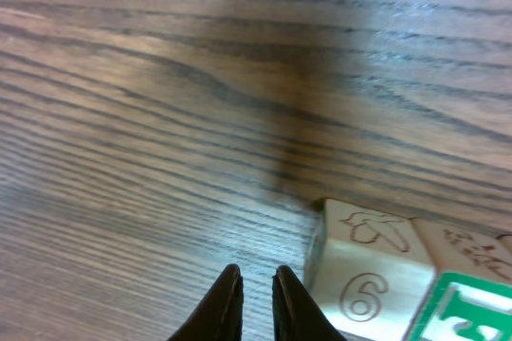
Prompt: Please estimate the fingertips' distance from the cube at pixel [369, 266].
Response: Around 3.4 cm.

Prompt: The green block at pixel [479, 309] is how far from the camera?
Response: Around 8.2 cm.

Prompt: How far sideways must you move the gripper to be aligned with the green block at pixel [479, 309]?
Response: 6.0 cm to the right.

